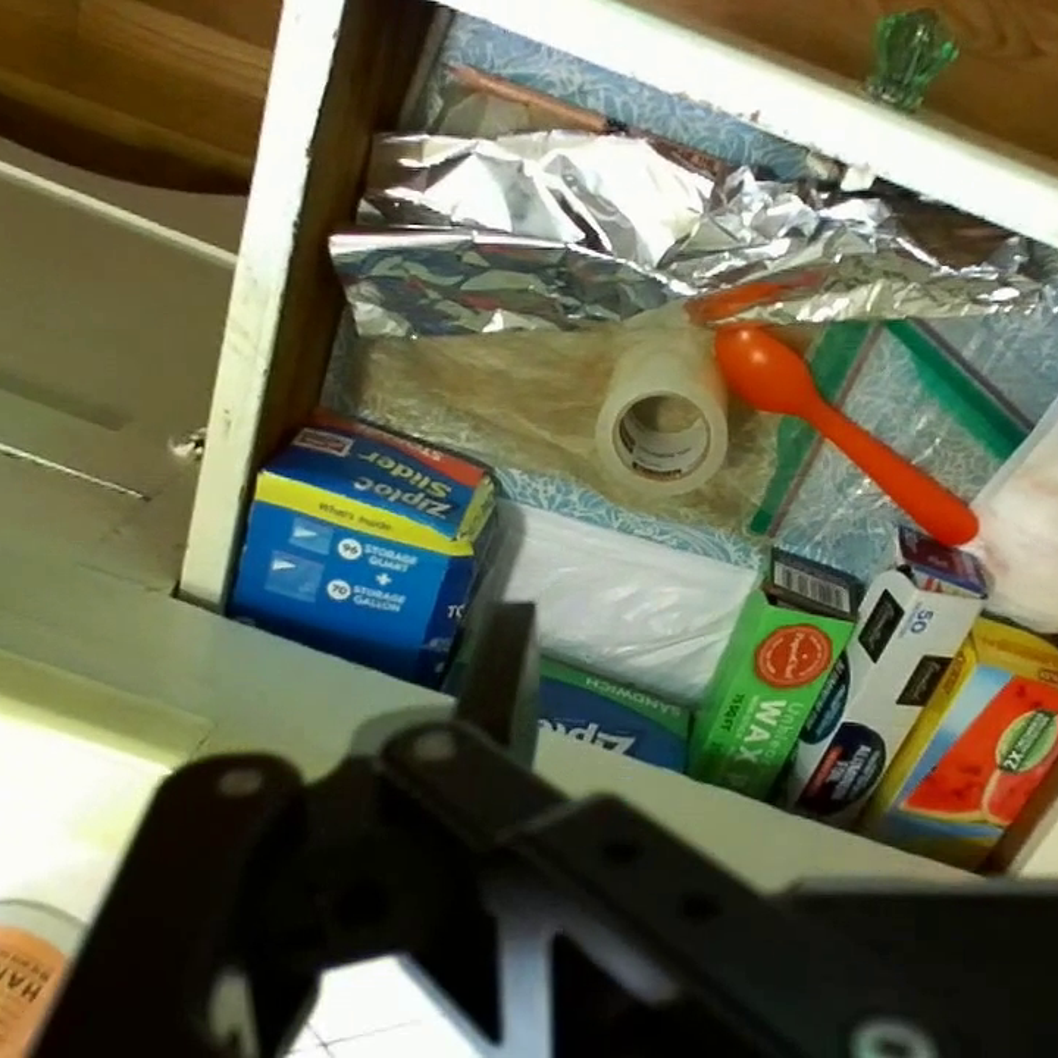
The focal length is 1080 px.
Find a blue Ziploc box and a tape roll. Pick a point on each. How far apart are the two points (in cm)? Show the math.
Blue Ziploc box: pixel (371, 534), depth: about 48.4 cm
Tape roll: pixel (664, 401), depth: about 49.1 cm
Gap across the image: about 14.5 cm
Depth gap = 49.1 - 48.4 = 0.7 cm
Total distance = sqrt(gap across the image^2 + depth gap^2) = sqrt(14.5^2 + 0.7^2) = 14.5 cm
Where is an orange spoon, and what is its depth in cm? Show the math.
Position in the image: (763, 369)
Edge pixels: (715, 336), (978, 530)
Size in the image = sqrt((978 - 715)^2 + (530 - 336)^2) = 327 px
Real size: about 15.1 cm
Depth = focal length * real size / size in the image = 1080 * 15.1 / 327 = 49.9 cm
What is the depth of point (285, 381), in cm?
47.3
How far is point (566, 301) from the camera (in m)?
0.472
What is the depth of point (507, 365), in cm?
50.9
